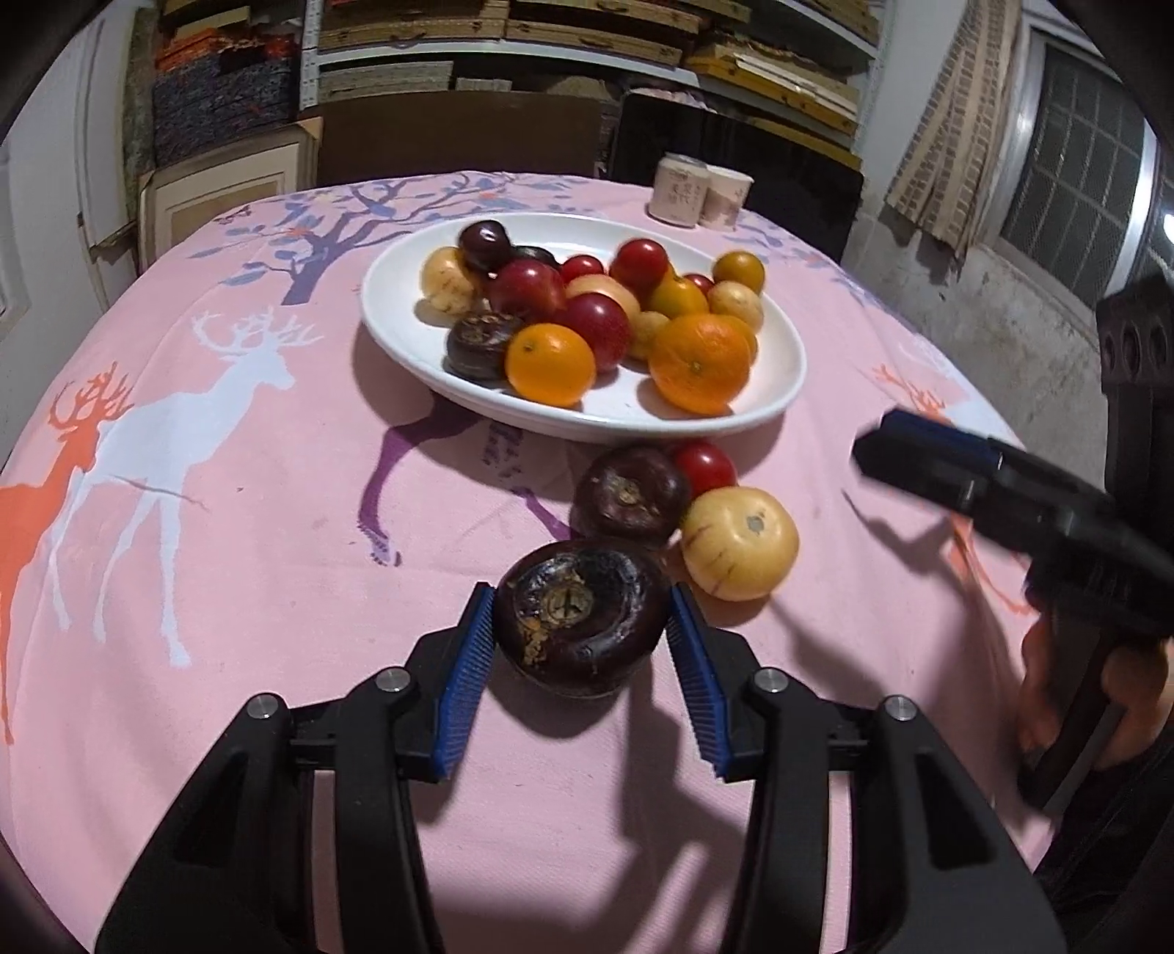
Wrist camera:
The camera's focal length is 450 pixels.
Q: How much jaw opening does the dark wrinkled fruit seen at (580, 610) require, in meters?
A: 0.044 meters
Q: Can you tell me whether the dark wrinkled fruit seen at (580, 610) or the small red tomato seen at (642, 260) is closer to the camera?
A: the dark wrinkled fruit
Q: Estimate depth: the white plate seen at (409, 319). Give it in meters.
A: 0.225 meters
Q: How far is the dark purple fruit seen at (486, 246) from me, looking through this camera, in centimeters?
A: 20.8 centimeters
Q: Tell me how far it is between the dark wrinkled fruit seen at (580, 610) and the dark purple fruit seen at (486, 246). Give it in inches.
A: 7.5 inches
